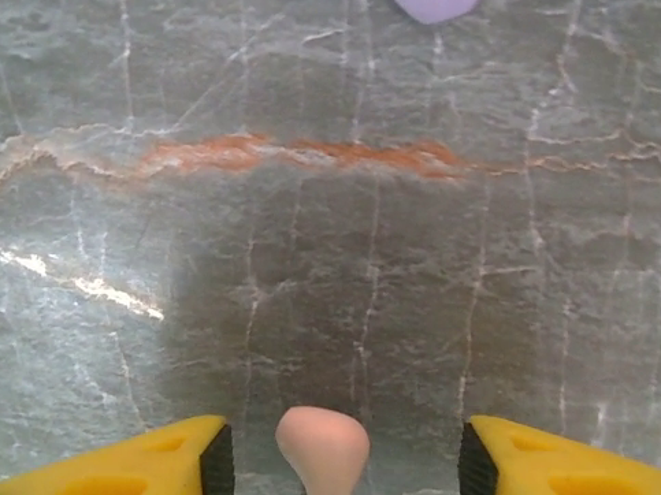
**Before approaching the pink earbud at x=320, y=453, how far must I move horizontally and vertically to be lined up, in centimeters?**
Left by 0.4 cm / down by 0.1 cm.

